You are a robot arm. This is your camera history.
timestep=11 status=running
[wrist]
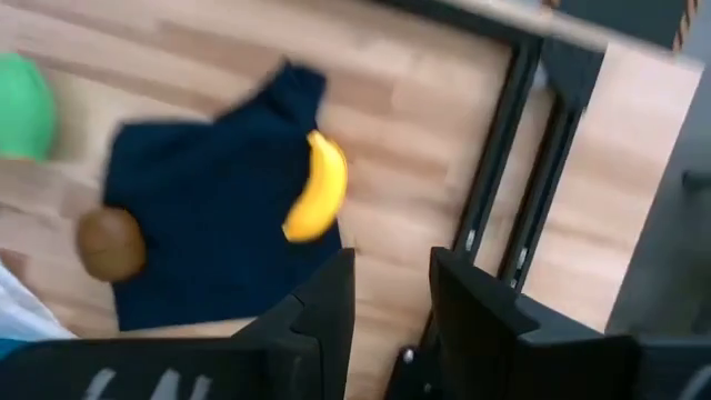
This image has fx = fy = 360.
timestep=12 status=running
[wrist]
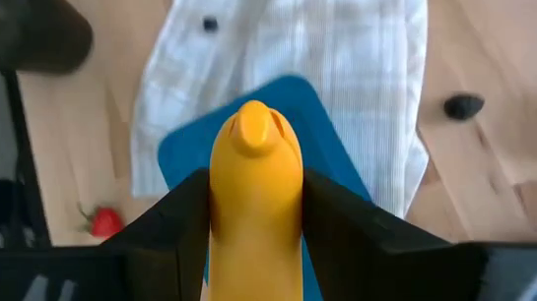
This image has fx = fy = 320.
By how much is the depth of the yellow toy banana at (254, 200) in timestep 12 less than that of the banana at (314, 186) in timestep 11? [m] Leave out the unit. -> 0.232
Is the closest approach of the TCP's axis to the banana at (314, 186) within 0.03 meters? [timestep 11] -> no
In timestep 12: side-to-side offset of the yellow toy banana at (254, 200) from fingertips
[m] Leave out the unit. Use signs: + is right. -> -0.003
